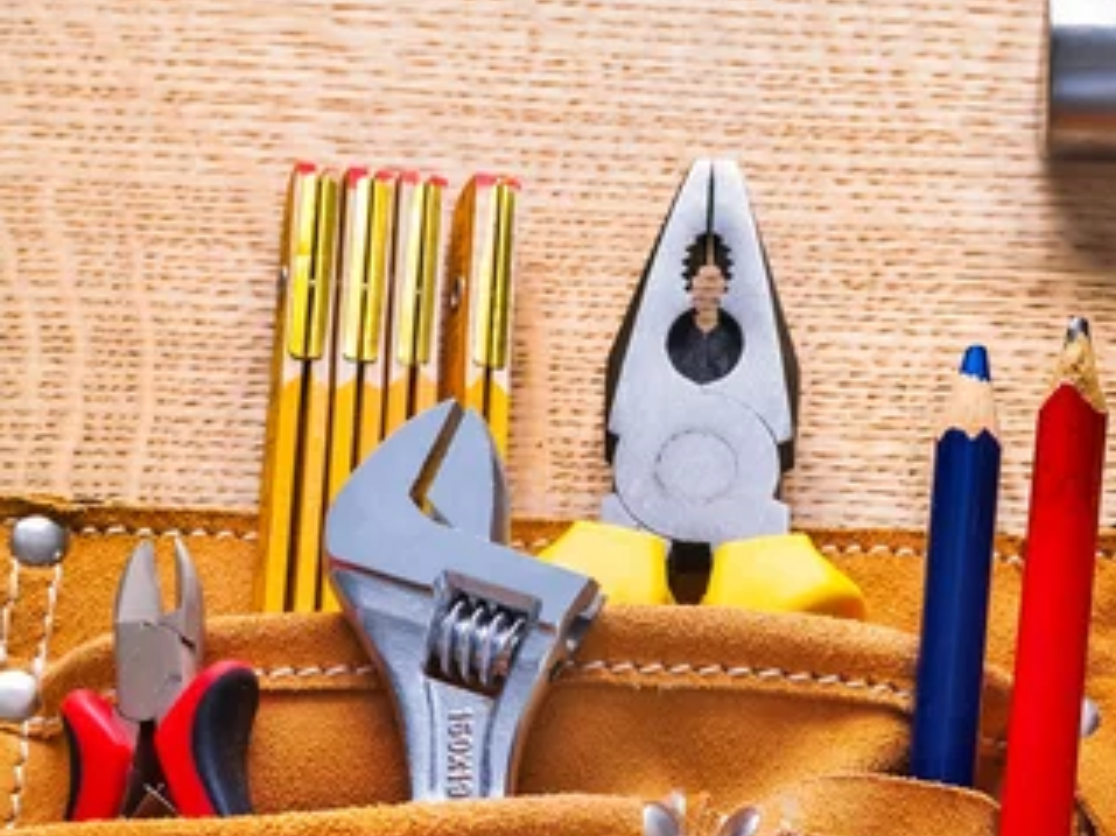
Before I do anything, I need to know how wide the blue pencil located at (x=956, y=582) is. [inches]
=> 0.3 inches
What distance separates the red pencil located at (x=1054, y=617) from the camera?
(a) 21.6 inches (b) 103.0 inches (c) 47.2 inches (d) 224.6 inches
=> a
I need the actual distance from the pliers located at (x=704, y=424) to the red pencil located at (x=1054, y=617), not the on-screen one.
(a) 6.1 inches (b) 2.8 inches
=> b
